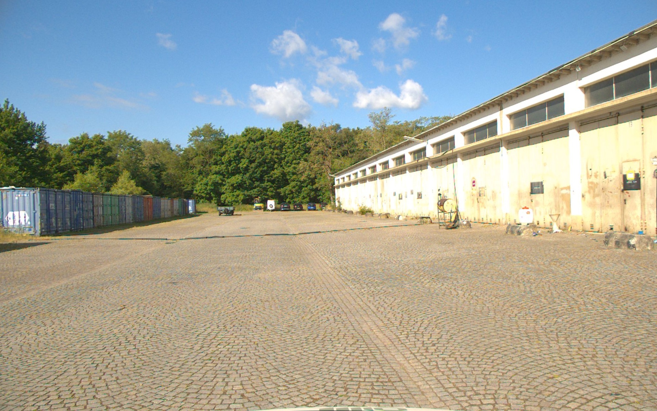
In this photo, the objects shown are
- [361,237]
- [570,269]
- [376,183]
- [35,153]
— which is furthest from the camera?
[35,153]

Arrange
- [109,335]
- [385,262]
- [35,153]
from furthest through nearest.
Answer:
[35,153]
[385,262]
[109,335]

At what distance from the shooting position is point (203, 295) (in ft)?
30.2

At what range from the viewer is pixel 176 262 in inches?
602

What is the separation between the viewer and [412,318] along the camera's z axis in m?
7.13

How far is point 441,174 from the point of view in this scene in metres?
35.2

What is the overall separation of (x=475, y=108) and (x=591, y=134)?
9505mm

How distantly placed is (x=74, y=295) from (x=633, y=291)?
30.3 feet

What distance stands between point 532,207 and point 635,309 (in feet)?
55.0

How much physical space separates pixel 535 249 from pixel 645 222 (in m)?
4.26

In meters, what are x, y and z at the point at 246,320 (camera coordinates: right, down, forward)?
(-1.15, 1.49, 7.29)

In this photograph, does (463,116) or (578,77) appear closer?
(578,77)

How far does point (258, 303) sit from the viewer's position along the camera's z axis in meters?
8.54

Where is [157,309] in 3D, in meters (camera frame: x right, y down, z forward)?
(-2.60, 1.51, 8.16)

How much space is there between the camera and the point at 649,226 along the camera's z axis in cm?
1604

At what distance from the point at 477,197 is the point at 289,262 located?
55.9 ft

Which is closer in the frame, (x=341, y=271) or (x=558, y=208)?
(x=341, y=271)

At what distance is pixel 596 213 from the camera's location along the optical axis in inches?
733

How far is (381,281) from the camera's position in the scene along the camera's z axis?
34.7ft

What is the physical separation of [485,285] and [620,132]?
10.8 meters

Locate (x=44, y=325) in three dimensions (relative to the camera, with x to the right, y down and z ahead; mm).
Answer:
(-3831, 1560, 7331)

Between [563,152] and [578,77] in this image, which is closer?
[578,77]

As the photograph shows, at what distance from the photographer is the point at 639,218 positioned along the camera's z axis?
649 inches
